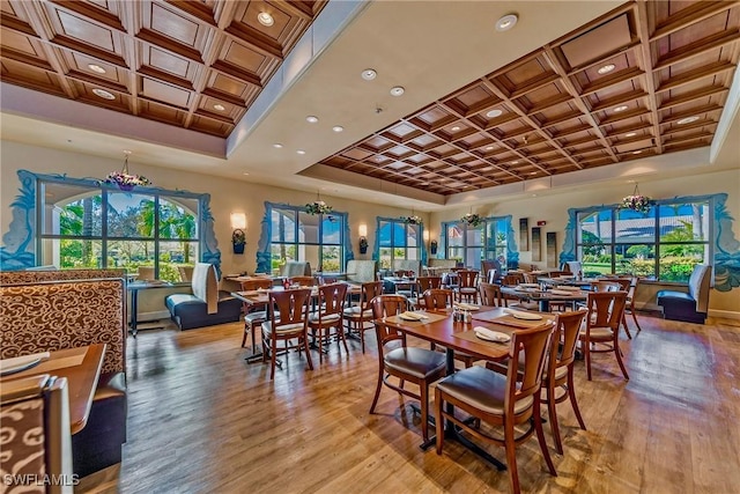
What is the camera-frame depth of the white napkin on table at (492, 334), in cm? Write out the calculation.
Edges: (473, 330), (509, 341)
True span parallel to the image plane ≈ 25.4 cm
Span in the image = √((509 - 473)² + (341 - 330)²) = 38 px
Focal length ≈ 300 px
Distance from the camera = focal length × true span / span in the image = 300 × 25.4 / 38 = 200.5 cm
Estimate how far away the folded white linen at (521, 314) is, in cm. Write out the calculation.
Edges: (504, 311), (542, 318)
True span parallel to the image plane ≈ 33.3 cm
Span in the image = √((542 - 504)² + (318 - 311)²) = 39 px
Distance from the camera = focal length × true span / span in the image = 300 × 33.3 / 39 = 256.2 cm
